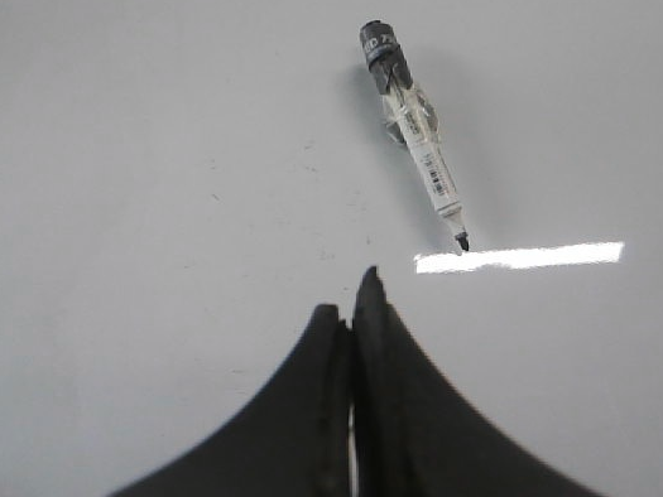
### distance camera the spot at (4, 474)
35.4 cm.

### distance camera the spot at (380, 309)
11.4 cm.

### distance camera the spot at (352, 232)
35.4 cm.

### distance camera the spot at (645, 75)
35.2 cm.

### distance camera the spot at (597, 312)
34.1 cm.

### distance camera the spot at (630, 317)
34.0 cm.

